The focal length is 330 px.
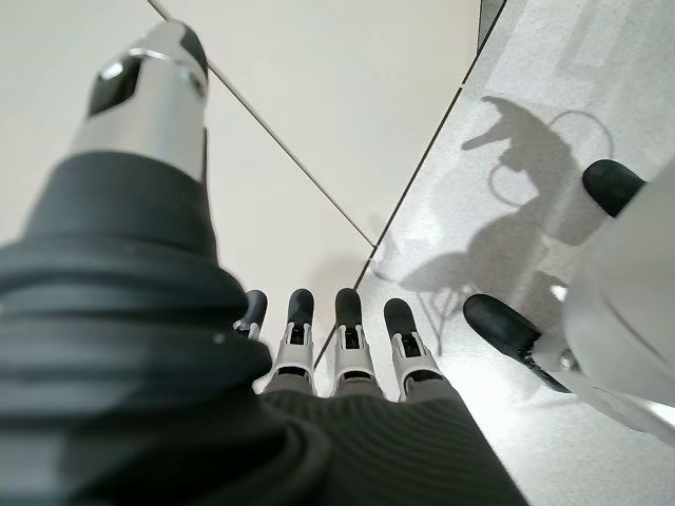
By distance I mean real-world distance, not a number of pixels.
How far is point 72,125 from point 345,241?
36.2 centimetres

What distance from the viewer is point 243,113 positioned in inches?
9.29

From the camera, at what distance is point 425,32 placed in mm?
424

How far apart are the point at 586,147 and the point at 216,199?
2.197 ft

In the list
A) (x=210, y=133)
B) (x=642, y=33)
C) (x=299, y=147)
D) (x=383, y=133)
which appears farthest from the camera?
(x=642, y=33)

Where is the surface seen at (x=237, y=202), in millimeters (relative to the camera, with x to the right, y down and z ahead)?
(-62, -25, 265)

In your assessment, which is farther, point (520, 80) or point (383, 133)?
point (520, 80)

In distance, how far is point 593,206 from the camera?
22.72 inches

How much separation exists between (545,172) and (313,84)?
0.528 m

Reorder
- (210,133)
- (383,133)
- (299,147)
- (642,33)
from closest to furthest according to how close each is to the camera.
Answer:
1. (210,133)
2. (299,147)
3. (383,133)
4. (642,33)

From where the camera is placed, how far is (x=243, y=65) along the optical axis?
0.221m

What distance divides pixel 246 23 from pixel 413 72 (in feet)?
0.979

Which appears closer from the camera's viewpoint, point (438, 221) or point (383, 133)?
point (383, 133)

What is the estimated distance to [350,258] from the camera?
1.710 feet

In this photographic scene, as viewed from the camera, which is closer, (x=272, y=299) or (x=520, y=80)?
(x=272, y=299)

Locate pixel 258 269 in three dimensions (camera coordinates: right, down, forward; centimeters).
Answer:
(-5.5, 3.5, 32.5)

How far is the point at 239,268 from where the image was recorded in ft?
0.984

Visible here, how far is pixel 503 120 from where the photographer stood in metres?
0.652

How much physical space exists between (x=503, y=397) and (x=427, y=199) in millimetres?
365

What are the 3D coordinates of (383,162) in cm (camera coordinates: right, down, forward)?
(9.9, -10.3, 47.9)

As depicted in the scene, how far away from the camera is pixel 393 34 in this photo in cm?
36.2

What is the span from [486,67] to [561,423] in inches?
25.61

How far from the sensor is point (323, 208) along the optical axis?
384 mm
